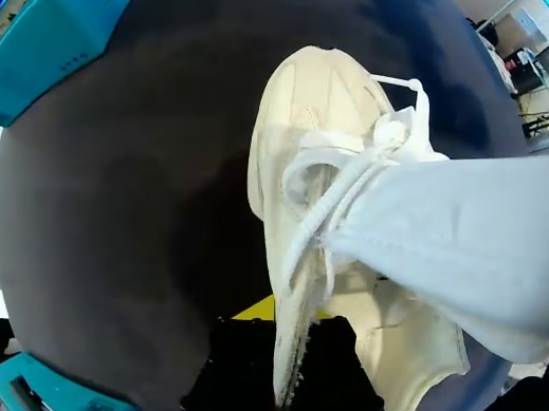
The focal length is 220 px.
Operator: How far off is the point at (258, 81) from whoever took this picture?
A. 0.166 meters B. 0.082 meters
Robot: A
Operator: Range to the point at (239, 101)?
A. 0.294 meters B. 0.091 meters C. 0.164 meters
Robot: C
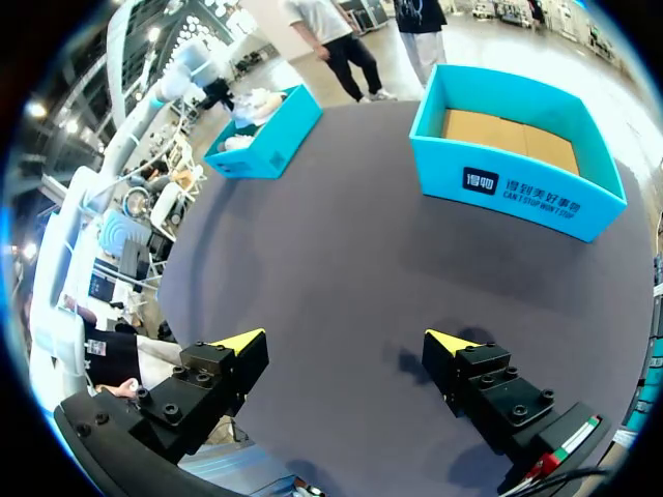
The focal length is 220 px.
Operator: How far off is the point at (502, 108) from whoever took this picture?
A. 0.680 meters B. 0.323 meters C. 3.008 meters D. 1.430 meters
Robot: B
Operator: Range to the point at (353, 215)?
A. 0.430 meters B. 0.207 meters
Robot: A
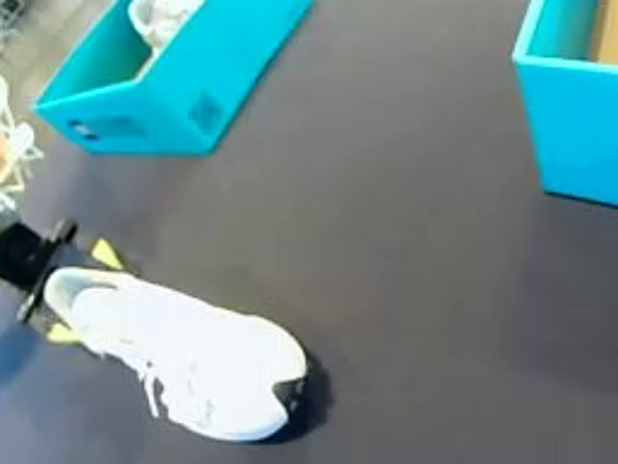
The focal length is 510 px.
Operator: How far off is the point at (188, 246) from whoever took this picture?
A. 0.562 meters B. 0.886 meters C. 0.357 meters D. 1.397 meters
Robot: A
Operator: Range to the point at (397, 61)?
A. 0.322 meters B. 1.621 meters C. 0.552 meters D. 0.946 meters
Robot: C
